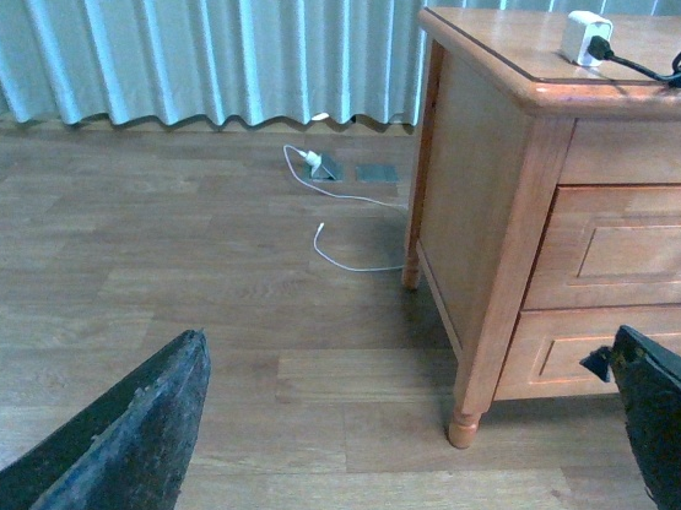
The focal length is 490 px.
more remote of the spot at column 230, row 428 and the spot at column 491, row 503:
The spot at column 230, row 428.
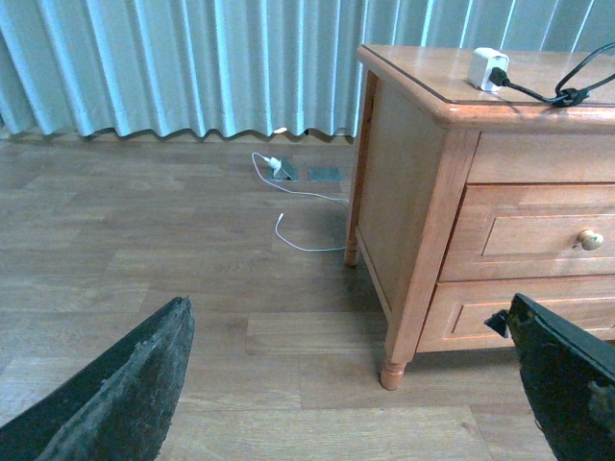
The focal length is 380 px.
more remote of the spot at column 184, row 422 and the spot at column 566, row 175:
The spot at column 184, row 422.
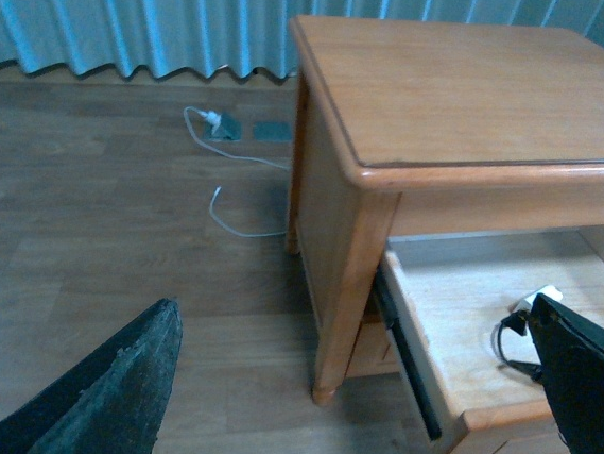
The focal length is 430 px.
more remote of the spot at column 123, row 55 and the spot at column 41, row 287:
The spot at column 123, row 55.
